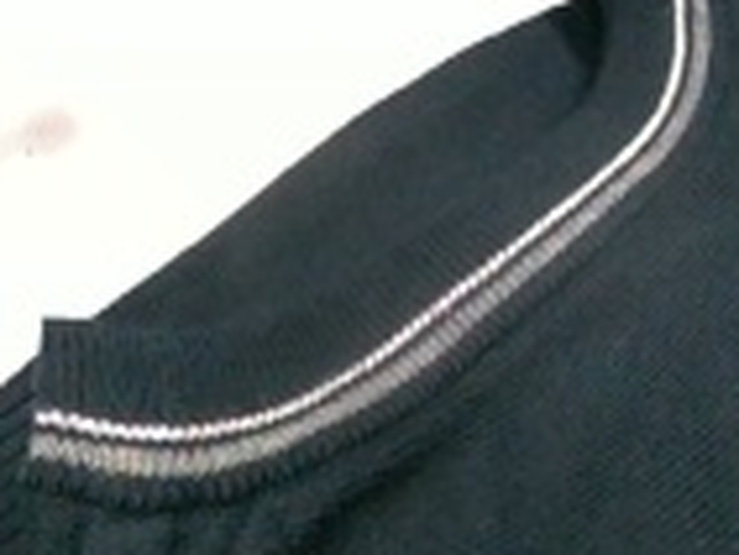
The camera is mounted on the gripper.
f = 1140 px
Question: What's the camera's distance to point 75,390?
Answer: 16.1 centimetres

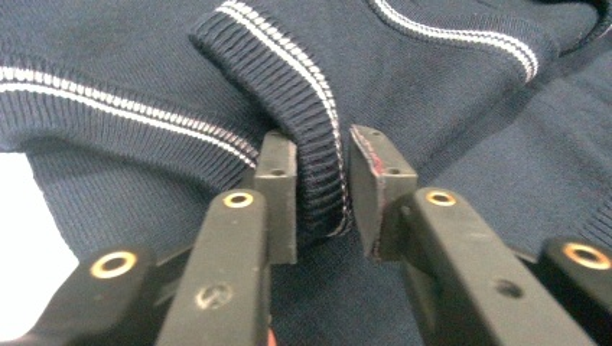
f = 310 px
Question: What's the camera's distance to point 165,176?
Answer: 10.7 centimetres

